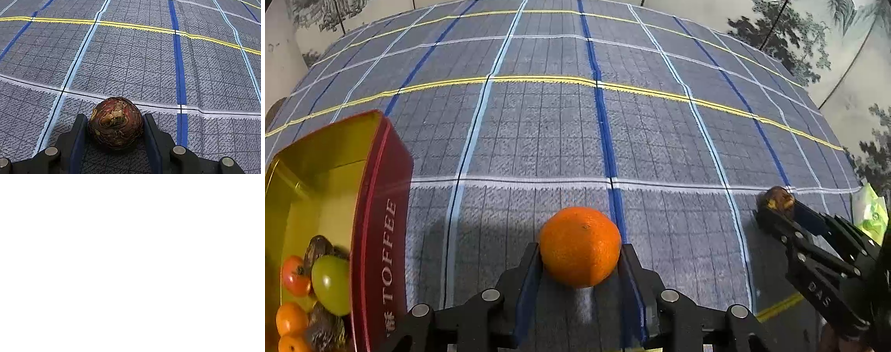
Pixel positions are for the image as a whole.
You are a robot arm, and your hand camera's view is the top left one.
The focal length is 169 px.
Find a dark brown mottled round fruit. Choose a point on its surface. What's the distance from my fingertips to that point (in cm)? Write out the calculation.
Where the fingertips would meet: at (112, 121), depth ≈ 12.9 cm
Dark brown mottled round fruit: at (115, 123), depth ≈ 10.0 cm
Forward = object depth - fingertip depth = 10.0 - 12.9 = -2.9 cm
Right of the fingertips ≈ 0.1 cm
Down from the fingertips ≈ -0.7 cm
Total distance = sqrt(forward^2 + right^2 + down^2) = sqrt((-2.9)^2 + 0.1^2 + (-0.7)^2) = 3.0 cm
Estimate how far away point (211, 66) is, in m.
0.161
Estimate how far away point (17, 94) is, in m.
0.144
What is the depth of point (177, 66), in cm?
16.1
